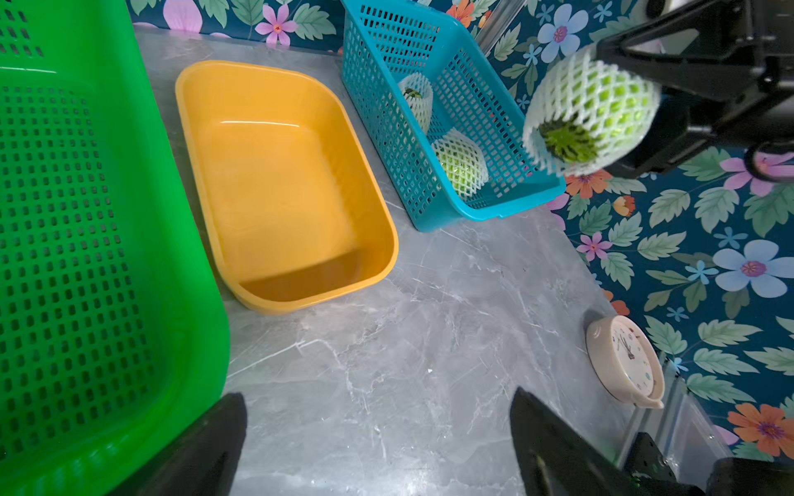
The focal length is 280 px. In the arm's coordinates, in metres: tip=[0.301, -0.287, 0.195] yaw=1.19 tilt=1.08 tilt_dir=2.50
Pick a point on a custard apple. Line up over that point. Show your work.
Custard apple: pixel (601, 98)
Where the gripper would land: (290, 421)
Error right in the picture ≈ 0.132 m
Error up in the picture ≈ 0.170 m
Picture right, in the arm's axes = (cos(yaw), sin(yaw)) = (cos(1.19), sin(1.19)) = (0.372, 0.928)
Picture up, in the arm's axes = (-sin(yaw), cos(yaw)) = (-0.928, 0.372)
Move = error right × picture right + error up × picture up = 0.132 × (0.372, 0.928) + 0.170 × (-0.928, 0.372) = (-0.109, 0.186) m
Target = tip + move = (0.301, -0.287) + (-0.109, 0.186) = (0.192, -0.101) m
Length of the move = √((-0.109)² + 0.186²) = 0.216 m
Lined up to begin with (within 0.02 m)? 0.216 ≥ 0.02, so no
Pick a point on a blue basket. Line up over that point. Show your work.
Blue basket: pixel (378, 141)
Where the gripper would land: (290, 421)
Error right in the picture ≈ 0.061 m
Error up in the picture ≈ 0.325 m
Picture right, in the arm's axes = (cos(yaw), sin(yaw)) = (cos(1.19), sin(1.19)) = (0.372, 0.928)
Picture up, in the arm's axes = (-sin(yaw), cos(yaw)) = (-0.928, 0.372)
Move = error right × picture right + error up × picture up = 0.061 × (0.372, 0.928) + 0.325 × (-0.928, 0.372) = (-0.279, 0.178) m
Target = tip + move = (0.301, -0.287) + (-0.279, 0.178) = (0.022, -0.109) m
Length of the move = √((-0.279)² + 0.178²) = 0.331 m
Lined up to begin with (within 0.02 m)? 0.331 ≥ 0.02, so no
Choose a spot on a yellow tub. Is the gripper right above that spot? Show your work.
Yellow tub: pixel (279, 193)
Where the gripper would land: (290, 421)
Error right in the picture ≈ -0.049 m
Error up in the picture ≈ 0.209 m
Picture right, in the arm's axes = (cos(yaw), sin(yaw)) = (cos(1.19), sin(1.19)) = (0.372, 0.928)
Picture up, in the arm's axes = (-sin(yaw), cos(yaw)) = (-0.928, 0.372)
Move = error right × picture right + error up × picture up = -0.049 × (0.372, 0.928) + 0.209 × (-0.928, 0.372) = (-0.212, 0.032) m
Target = tip + move = (0.301, -0.287) + (-0.212, 0.032) = (0.089, -0.255) m
Length of the move = √((-0.212)² + 0.032²) = 0.214 m
Lined up (within 0.02 m)? 0.214 ≥ 0.02, so no
